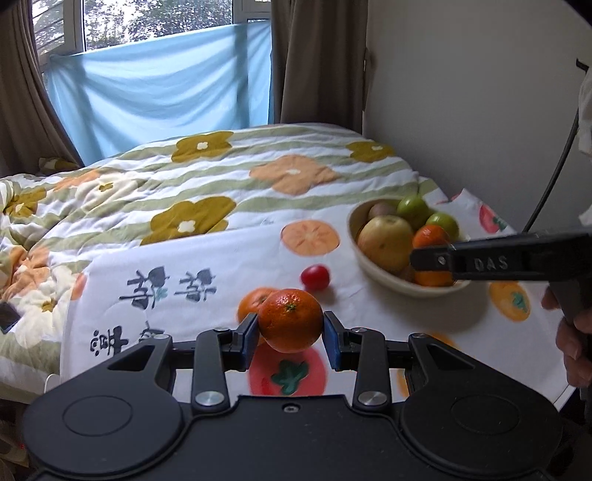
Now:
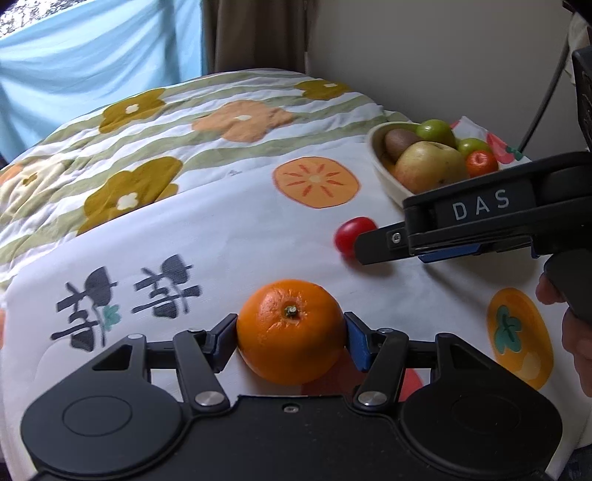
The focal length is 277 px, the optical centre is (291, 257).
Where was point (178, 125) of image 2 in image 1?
[239, 170]
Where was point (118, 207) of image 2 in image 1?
[179, 229]
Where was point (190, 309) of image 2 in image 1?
[207, 298]
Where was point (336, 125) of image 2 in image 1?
[372, 188]
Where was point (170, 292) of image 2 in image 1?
[199, 288]
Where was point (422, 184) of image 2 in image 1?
[368, 247]
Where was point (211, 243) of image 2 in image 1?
[230, 266]
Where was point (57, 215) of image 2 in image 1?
[127, 223]
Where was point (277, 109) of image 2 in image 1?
[324, 167]
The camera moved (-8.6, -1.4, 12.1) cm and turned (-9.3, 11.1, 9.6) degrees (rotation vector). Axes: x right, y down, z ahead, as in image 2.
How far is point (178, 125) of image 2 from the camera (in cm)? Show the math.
Same point in image 1: (239, 170)
Lens distortion: too large to triangulate
Depth ≈ 69.5 cm
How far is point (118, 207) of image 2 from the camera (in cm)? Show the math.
Same point in image 1: (179, 229)
Lens distortion: too large to triangulate
Depth ≈ 49.8 cm
